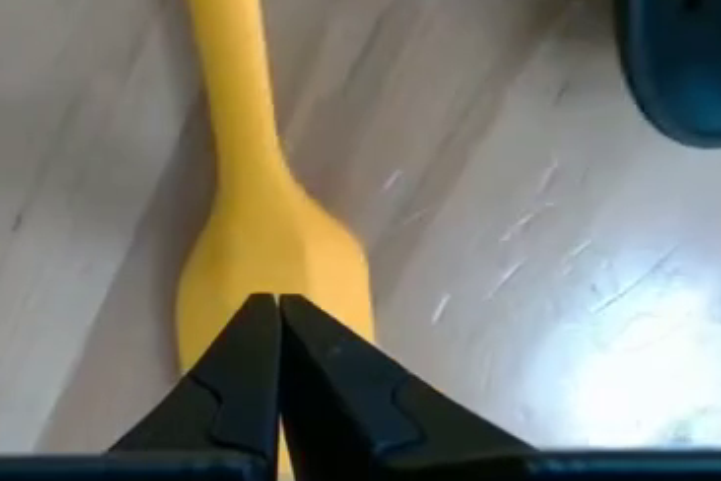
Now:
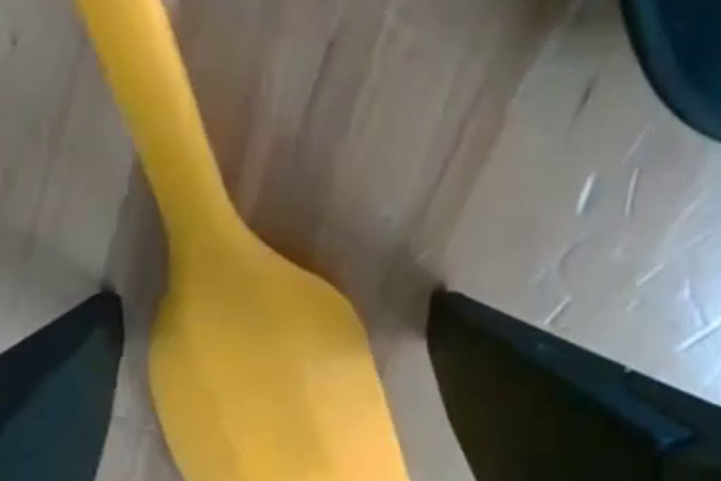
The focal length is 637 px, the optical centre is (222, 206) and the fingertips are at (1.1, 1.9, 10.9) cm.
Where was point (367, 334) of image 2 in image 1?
[369, 274]
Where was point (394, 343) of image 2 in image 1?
[391, 284]
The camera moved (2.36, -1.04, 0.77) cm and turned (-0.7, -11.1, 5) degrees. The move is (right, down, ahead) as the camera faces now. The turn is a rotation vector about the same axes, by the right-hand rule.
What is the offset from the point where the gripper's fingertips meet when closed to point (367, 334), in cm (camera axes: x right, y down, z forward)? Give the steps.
Match in image 1: (369, 274)
Lens distortion: small
Corrected for the turn = (369, 274) rotated by (0.7, 11.1, -5) degrees = (512, 251)
Shift in x = 512 − 367 = 145 px
Pixels from centre = 512 − 222 = 290 px
Depth = (focal length × move right − pixels from centre × move ahead) ÷ shift = (637 × 2.36 − 290 × 0.77) ÷ 145 = (1503.32 − 223.3) ÷ 145 = 1280.02 ÷ 145 = 8.8 cm
Right of the camera = (x − centre x) × depth ÷ focal length = (367 − 222) × 8.8 ÷ 637 = 2.0 cm
Down from the camera = (y − centre y) × depth ÷ focal length = (334 − 206) × 8.8 ÷ 637 = 1.8 cm
Offset = (right, down, depth) − fingertips = (2.0, 1.8, 8.8) − (1.1, 1.9, 10.9) = (0.9, -0.1, -2.1) cm
Would the fingertips close on that exact spot? yes
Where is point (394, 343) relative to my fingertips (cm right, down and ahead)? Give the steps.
Match in image 1: (391, 284)
Lens distortion: small
Corrected for the turn = (391, 284) rotated by (0.7, 11.1, -5) degrees = (538, 260)
Shift in x = 538 − 394 = 144 px
Pixels from centre = 538 − 222 = 316 px
Depth = (focal length × move right − pixels from centre × move ahead) ÷ shift = (637 × 2.36 − 316 × 0.77) ÷ 144 = (1503.32 − 243.32) ÷ 144 = 1260 ÷ 144 = 8.8 cm
Right of the camera = (x − centre x) × depth ÷ focal length = (394 − 222) × 8.8 ÷ 637 = 2.4 cm
Down from the camera = (y − centre y) × depth ÷ focal length = (343 − 206) × 8.8 ÷ 637 = 1.9 cm
Offset = (right, down, depth) − fingertips = (2.4, 1.9, 8.8) − (1.1, 1.9, 10.9) = (1.3, 0.0, -2.1) cm
Would the fingertips close on that exact spot? yes
